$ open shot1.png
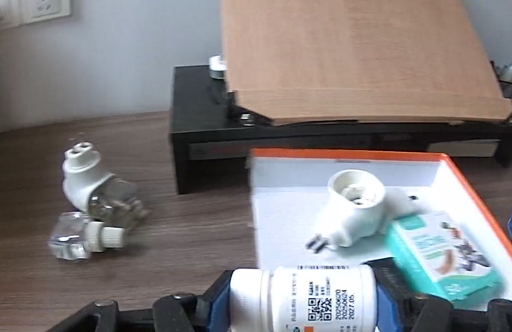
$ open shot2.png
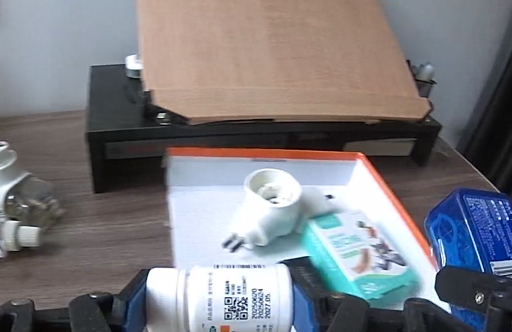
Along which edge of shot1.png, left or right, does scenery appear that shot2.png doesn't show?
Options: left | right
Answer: left
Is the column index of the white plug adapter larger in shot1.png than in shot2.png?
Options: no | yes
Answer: yes
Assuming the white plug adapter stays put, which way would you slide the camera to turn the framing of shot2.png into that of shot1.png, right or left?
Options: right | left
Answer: left
